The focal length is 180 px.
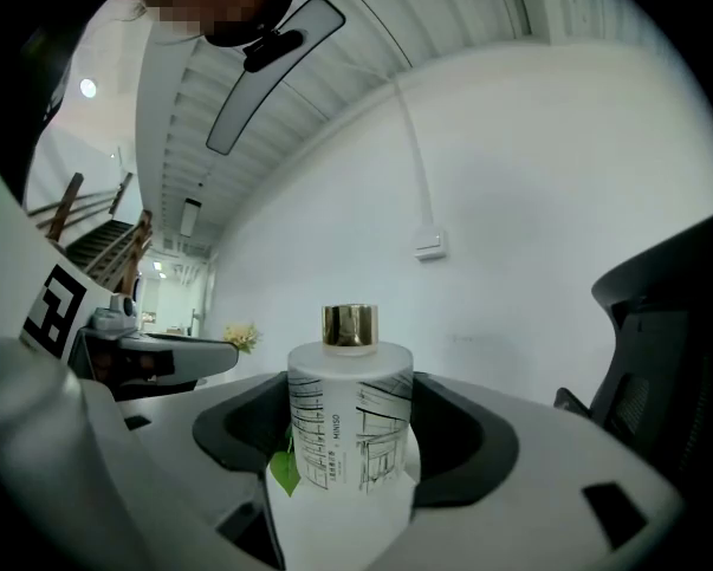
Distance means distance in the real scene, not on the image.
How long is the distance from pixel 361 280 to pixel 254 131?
5.740 ft

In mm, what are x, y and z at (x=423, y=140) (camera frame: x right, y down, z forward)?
(294, -620, 605)

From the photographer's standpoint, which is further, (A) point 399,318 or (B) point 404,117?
(B) point 404,117

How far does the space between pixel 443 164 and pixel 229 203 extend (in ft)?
9.381

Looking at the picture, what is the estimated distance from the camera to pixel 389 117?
2.451 feet

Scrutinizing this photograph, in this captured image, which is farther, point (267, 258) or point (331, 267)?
point (267, 258)

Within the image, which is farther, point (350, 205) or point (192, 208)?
point (192, 208)

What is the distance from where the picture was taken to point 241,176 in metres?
1.703

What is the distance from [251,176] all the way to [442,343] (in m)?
2.461

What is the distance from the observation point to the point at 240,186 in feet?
6.085

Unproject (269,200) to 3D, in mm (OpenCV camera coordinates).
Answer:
(-824, -802, 1470)

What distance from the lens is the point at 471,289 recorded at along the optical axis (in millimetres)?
446

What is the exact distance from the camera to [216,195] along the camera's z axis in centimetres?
192.7

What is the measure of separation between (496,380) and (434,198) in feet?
1.914

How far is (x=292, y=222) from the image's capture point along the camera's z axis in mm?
1083

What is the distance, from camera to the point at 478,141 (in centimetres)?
46.7

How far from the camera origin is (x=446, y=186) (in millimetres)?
529

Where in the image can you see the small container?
(351,416)
